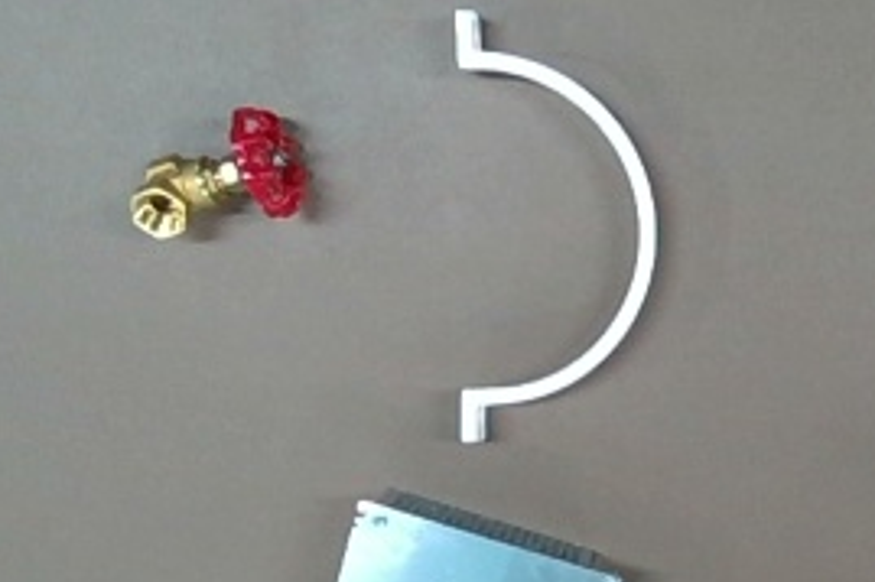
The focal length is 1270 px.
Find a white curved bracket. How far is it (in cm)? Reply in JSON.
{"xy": [476, 60], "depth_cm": 57.4}
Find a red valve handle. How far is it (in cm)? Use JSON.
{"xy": [268, 154], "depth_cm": 56.6}
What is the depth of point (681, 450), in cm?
62.4
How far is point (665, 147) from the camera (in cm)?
59.7
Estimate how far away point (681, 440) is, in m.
0.62
